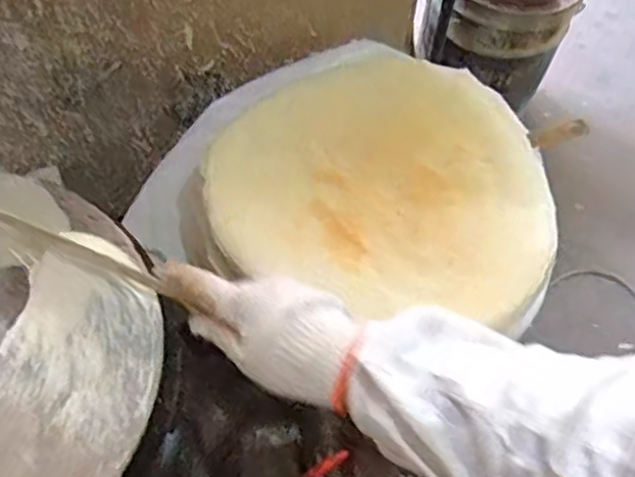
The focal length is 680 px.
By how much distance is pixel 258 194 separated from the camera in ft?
2.388

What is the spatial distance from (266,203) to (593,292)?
909 millimetres

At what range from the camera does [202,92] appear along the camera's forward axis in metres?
1.026

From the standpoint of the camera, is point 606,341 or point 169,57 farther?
point 606,341

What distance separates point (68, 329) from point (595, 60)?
1563 mm

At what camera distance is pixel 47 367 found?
520mm

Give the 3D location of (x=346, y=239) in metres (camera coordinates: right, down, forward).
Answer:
(0.031, 0.001, 0.714)

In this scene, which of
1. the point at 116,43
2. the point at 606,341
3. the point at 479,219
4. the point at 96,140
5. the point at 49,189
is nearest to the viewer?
the point at 49,189

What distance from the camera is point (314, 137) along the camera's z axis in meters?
0.813

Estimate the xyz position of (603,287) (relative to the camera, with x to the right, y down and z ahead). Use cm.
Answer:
(58.1, 10.0, 138.2)

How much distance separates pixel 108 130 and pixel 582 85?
1.196m

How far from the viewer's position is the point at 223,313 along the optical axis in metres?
0.491

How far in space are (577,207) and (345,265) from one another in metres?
0.964

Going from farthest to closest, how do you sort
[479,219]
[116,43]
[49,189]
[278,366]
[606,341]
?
[606,341]
[116,43]
[479,219]
[49,189]
[278,366]

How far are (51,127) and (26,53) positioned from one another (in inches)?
6.09

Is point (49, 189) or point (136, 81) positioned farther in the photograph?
point (136, 81)

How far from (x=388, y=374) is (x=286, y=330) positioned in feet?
0.269

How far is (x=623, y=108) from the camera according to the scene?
1663mm

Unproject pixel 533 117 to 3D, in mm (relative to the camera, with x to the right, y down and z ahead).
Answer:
(496, -276, 1574)

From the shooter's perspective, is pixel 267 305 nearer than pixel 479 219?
Yes

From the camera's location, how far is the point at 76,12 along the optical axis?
807 mm

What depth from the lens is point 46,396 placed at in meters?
0.508

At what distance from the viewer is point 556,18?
49.05 inches
